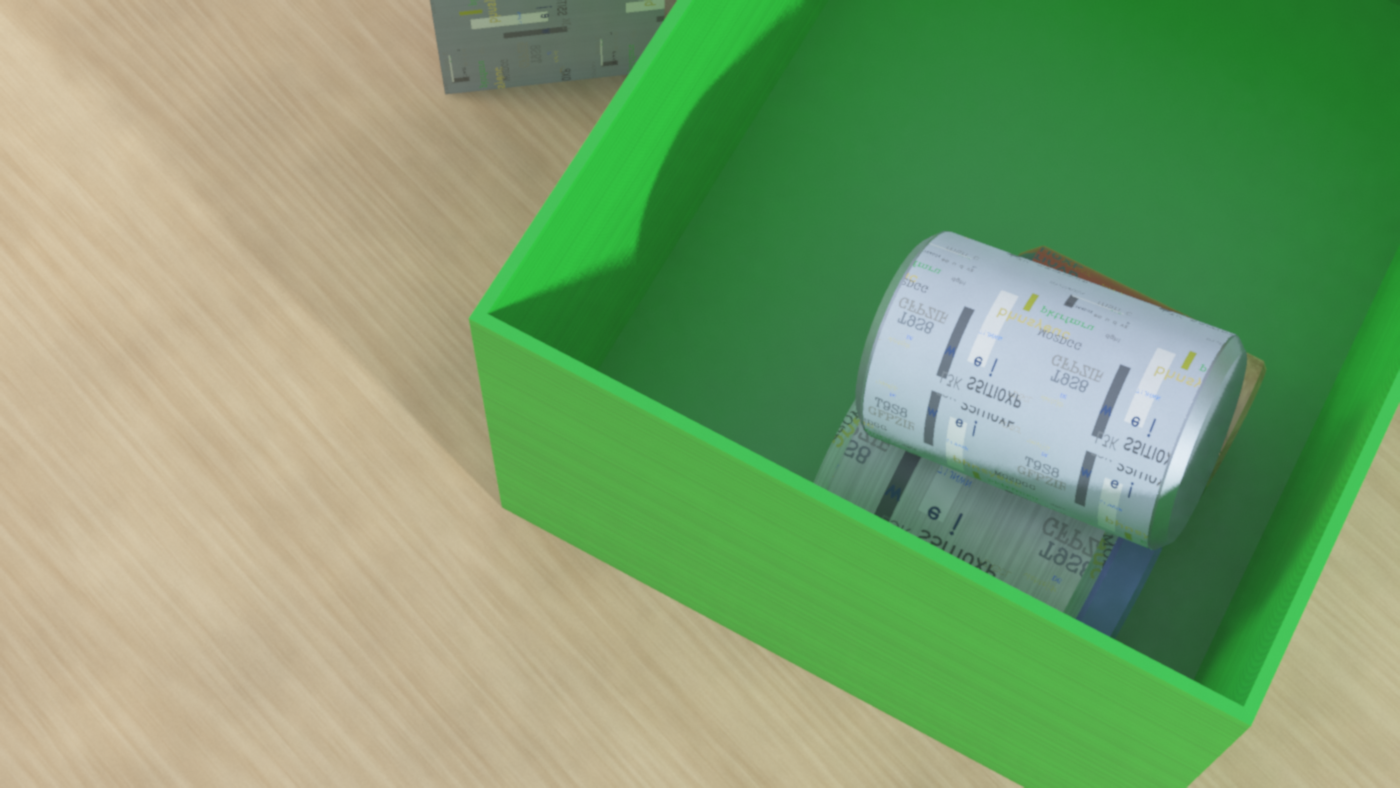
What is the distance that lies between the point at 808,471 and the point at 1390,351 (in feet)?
0.726

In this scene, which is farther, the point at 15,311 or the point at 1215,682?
the point at 15,311

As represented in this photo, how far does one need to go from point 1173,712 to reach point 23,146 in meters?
0.511

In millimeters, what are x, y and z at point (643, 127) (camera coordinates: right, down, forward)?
(-19, -89, 728)

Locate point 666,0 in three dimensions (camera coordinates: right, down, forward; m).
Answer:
(-0.014, -0.165, 0.907)

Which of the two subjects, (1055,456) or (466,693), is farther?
(466,693)

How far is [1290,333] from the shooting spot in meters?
0.851

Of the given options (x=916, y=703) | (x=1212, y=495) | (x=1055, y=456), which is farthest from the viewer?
(x=1212, y=495)

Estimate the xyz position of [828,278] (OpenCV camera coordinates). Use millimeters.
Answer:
(51, -46, 855)

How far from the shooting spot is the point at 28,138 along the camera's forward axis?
2.869ft

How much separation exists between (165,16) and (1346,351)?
497 mm

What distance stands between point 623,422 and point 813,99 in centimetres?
26.2

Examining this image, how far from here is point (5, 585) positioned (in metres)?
0.802

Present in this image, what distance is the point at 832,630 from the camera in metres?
0.740

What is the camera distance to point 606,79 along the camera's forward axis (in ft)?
2.925

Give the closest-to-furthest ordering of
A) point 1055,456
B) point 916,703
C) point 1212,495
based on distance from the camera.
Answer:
1. point 1055,456
2. point 916,703
3. point 1212,495

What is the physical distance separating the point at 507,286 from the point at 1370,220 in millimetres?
388

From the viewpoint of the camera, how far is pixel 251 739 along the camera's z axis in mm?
782

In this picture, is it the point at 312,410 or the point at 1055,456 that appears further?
the point at 312,410

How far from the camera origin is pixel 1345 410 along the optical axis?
2.471ft

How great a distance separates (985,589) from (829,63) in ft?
1.068

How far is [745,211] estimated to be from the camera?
86.6cm

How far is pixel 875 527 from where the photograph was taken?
63.9cm
